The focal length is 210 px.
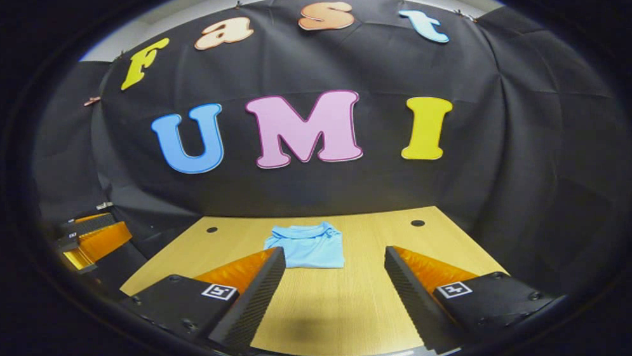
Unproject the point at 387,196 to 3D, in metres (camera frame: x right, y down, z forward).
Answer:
(0.298, 0.091, 0.805)

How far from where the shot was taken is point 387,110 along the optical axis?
2.062 feet

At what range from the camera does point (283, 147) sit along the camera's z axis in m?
0.718

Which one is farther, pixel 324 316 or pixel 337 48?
pixel 337 48

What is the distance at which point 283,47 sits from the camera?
54.0cm

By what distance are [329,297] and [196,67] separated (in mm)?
981

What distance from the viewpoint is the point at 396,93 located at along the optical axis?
1.953ft

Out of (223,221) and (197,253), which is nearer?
(197,253)

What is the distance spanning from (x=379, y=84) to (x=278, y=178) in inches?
21.16

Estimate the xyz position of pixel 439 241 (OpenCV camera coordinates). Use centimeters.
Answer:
(44.9, 27.4, 61.3)

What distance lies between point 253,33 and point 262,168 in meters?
0.583

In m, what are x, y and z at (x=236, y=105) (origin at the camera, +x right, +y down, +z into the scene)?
(-0.296, -0.296, 0.659)

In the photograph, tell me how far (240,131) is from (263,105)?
0.488 feet

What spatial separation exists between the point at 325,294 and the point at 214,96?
0.832 metres

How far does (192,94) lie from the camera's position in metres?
0.614

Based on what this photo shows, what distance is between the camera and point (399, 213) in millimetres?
871

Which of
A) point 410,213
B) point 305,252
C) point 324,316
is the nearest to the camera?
point 324,316

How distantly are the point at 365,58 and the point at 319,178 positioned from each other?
1.699 ft

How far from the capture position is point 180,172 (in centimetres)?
71.4

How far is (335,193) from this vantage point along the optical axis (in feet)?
2.632

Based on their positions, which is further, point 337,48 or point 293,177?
point 293,177

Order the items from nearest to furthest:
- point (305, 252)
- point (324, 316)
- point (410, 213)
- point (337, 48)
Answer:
point (324, 316) → point (337, 48) → point (305, 252) → point (410, 213)

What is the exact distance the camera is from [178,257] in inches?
26.20
